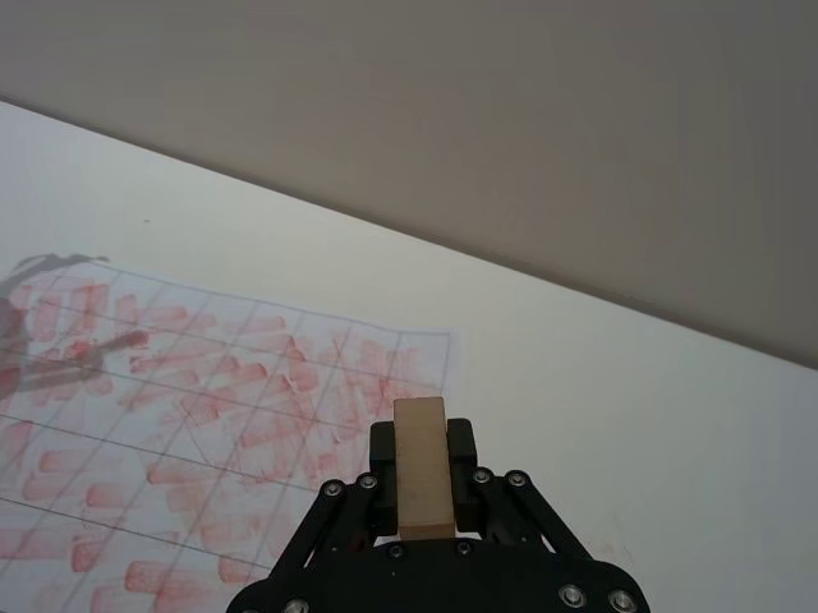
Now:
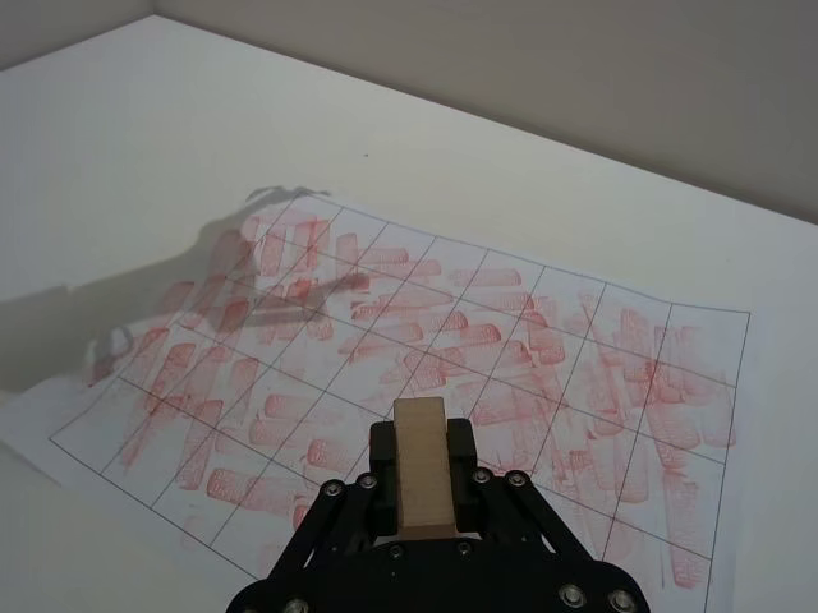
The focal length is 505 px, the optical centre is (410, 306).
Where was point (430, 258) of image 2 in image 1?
[205, 312]
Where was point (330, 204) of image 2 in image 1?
[107, 269]
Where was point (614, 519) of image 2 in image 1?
hidden
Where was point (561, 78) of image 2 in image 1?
[315, 157]
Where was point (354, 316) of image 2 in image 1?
[133, 369]
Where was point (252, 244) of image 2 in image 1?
[23, 312]
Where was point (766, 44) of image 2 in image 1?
[444, 143]
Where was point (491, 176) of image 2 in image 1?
[261, 239]
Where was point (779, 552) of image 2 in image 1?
hidden
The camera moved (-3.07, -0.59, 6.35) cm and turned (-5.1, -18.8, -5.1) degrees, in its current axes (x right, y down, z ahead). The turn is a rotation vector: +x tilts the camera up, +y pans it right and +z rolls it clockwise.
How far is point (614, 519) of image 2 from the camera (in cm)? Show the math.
Match in image 1: hidden, so can't triangulate
Depth by eye ≈ 19.0 cm
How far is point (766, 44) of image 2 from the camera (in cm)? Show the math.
Match in image 1: (444, 143)
Lens distortion: small
With the camera's turn undone = (444, 143) rotated by (5.1, 18.8, 5.1) degrees = (644, 87)
Shift in x = 644 − 766 = -122 px
Pixels from centre = 644 − 410 = 234 px
Depth = (focal length × move right − pixels from centre × move ahead) / shift = (505 × (-3.07) − 234 × 6.35) / (-122) = (-1550.35 − 1485.9) / (-122) = -3036.25 / (-122) = 24.9 cm
